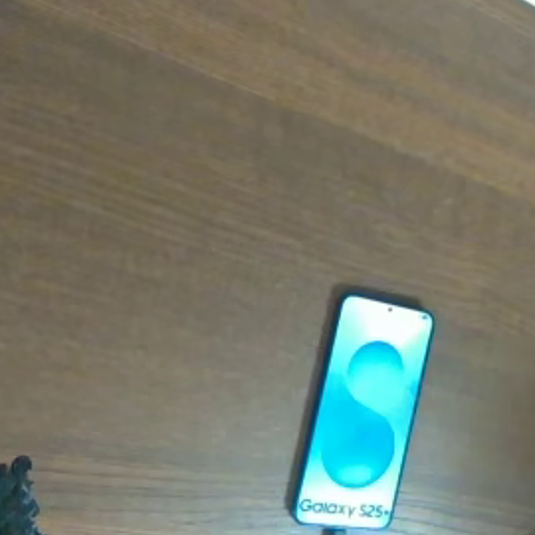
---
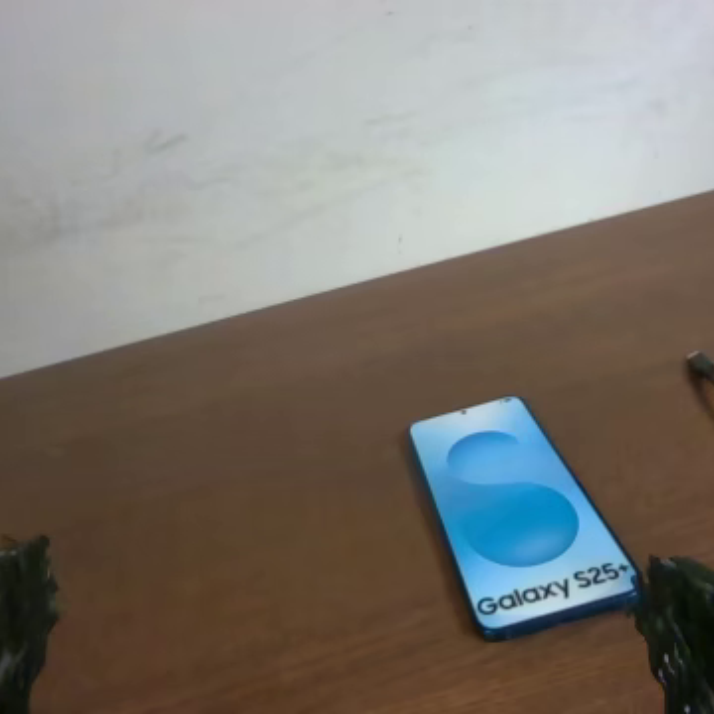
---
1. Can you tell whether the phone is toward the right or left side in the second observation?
right
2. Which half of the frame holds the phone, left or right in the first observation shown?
right
